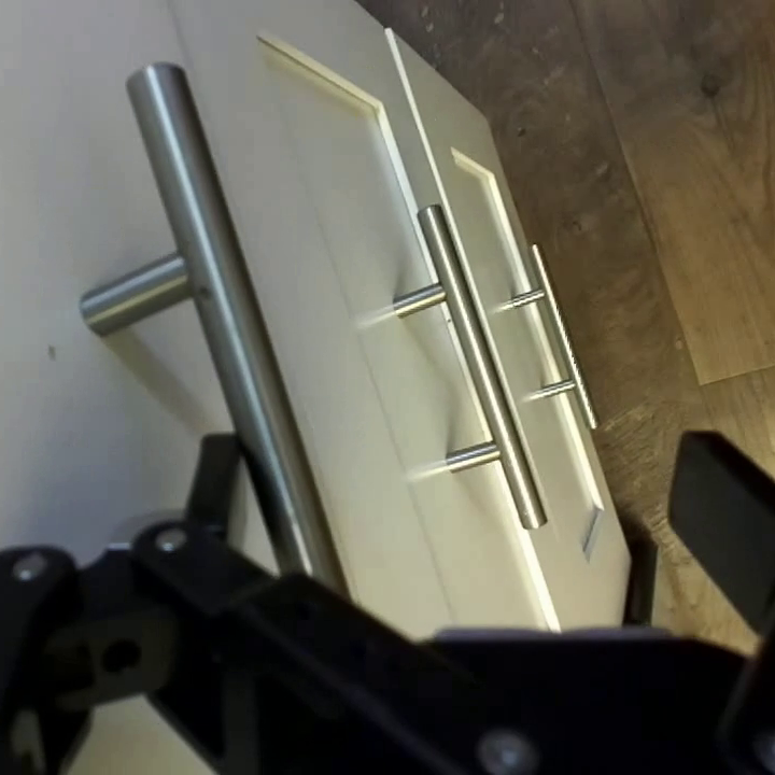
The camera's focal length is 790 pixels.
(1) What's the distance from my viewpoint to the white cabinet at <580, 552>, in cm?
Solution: about 55.8 cm
